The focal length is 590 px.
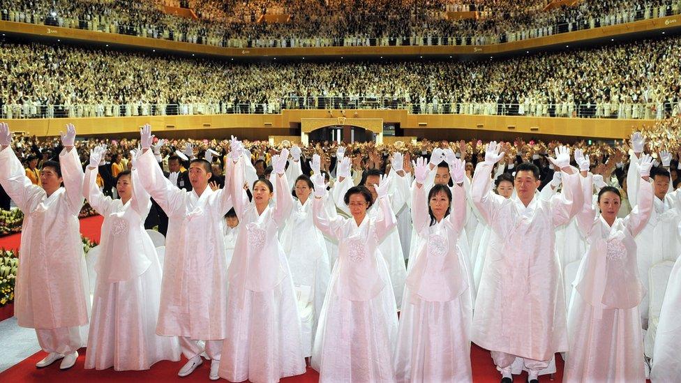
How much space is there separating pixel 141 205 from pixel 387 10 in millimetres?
33464

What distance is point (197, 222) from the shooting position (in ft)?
18.1

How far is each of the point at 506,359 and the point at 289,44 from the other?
3168 centimetres

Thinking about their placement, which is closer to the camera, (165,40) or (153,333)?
(153,333)

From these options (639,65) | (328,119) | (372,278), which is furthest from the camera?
(328,119)

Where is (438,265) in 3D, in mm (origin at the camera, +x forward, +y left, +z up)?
(5125, -851, -642)

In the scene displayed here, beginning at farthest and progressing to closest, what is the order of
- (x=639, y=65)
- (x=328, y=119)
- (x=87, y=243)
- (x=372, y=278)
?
(x=328, y=119), (x=639, y=65), (x=87, y=243), (x=372, y=278)

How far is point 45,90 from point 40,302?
2252 cm

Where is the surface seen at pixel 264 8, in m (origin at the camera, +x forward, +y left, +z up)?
(39.88, 5.11, 12.34)

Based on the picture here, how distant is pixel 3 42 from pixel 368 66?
19.1 metres

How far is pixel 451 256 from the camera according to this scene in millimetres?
5172

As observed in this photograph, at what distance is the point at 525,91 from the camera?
30.1 m

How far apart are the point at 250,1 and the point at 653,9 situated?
2505 cm

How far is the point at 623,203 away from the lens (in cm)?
825

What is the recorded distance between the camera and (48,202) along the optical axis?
5770mm

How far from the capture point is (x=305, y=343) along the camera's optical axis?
594 cm

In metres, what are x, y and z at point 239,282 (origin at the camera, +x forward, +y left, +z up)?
(5.38, 0.92, -0.83)

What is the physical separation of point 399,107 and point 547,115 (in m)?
8.00

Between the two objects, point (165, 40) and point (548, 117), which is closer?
point (548, 117)

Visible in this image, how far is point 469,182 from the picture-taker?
7441 mm

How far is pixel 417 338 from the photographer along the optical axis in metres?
5.18

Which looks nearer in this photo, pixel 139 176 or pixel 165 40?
pixel 139 176

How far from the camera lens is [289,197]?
5492 mm
